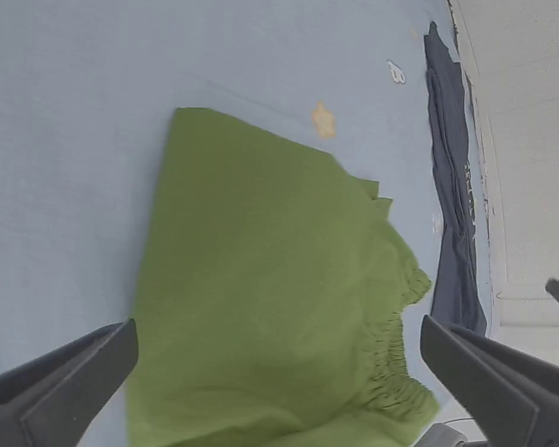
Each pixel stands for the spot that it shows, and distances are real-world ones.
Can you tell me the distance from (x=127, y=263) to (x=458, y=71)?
875 millimetres

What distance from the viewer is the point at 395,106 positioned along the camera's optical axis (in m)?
0.409

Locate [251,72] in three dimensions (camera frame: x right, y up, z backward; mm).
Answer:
(-23, 120, -227)

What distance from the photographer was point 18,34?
0.114 m

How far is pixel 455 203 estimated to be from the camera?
21.26 inches

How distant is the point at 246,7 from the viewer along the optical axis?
0.741 ft

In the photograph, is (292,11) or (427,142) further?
(427,142)

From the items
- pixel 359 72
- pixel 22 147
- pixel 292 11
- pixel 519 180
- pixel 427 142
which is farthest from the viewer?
pixel 519 180

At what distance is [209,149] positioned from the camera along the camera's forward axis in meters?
0.164

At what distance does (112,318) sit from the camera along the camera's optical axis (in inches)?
6.03

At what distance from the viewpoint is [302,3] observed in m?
0.279

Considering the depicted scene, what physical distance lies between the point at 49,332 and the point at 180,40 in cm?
19.5

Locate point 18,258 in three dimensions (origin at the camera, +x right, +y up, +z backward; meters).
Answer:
(-0.125, -0.021, -0.122)

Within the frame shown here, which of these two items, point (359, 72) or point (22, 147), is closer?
point (22, 147)

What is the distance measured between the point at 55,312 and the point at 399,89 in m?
0.486

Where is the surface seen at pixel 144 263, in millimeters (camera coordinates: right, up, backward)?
(-70, -22, -155)

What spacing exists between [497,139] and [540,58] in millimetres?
281

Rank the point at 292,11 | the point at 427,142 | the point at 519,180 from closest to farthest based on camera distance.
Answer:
1. the point at 292,11
2. the point at 427,142
3. the point at 519,180

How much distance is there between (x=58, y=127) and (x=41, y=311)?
94 mm

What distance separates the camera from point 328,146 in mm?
290

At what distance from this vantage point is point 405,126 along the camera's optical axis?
42.3 cm

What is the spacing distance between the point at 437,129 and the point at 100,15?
565 millimetres

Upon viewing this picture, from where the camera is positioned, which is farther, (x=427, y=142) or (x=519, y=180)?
(x=519, y=180)
